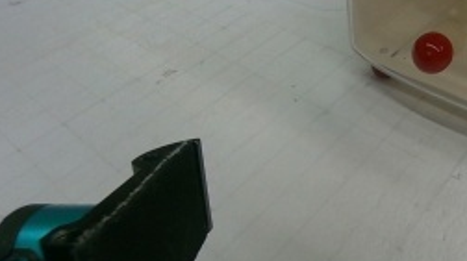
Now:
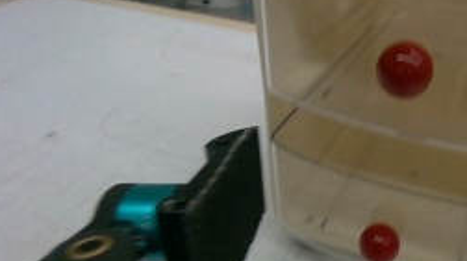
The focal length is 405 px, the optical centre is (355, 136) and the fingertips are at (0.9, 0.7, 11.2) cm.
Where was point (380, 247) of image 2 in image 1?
[431, 52]
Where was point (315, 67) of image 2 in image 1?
out of view
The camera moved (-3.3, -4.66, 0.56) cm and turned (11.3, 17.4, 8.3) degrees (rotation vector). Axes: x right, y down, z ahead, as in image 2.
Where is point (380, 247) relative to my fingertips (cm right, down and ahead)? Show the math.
Match in image 1: (431, 52)
Lens distortion: small
Without the rotation = (431, 52) rotated by (-11.3, -17.4, -8.3) degrees = (300, 133)
Parallax in y = 133 − 247 = -114 px
Pixels from centre = 133 − 136 = -3 px
Depth = (focal length × move down − pixels from centre × move ahead) ÷ parallax = (405 × (-4.66) − (-3) × 0.56) ÷ (-114) = (-1887.3 − (-1.68)) ÷ (-114) = -1885.62 ÷ (-114) = 16.5 cm
Right of the camera = (x − centre x) × depth ÷ focal length = (380 − 355) × 16.5 ÷ 405 = 1.0 cm
Down from the camera = (y − centre y) × depth ÷ focal length = (247 − 136) × 16.5 ÷ 405 = 4.5 cm
Offset = (right, down, depth) − fingertips = (1.0, 4.5, 16.5) − (0.9, 0.7, 11.2) = (0.1, 3.8, 5.3) cm
Is that point where the fingertips would close? no
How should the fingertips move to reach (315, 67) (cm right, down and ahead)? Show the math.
Match in image 1: out of view, so can't triangulate
Depth ≈ 19.8 cm
Right of the camera = (x − centre x) × depth ÷ focal length = (315 − 355) × 19.8 ÷ 405 = -2.0 cm
Down from the camera = (y − centre y) × depth ÷ focal length = (67 − 136) × 19.8 ÷ 405 = -3.4 cm
Offset = (right, down, depth) − fingertips = (-2.0, -3.4, 19.8) − (0.9, 0.7, 11.2) = (-2.9, -4.1, 8.6) cm
Is that point where the fingertips would close? no
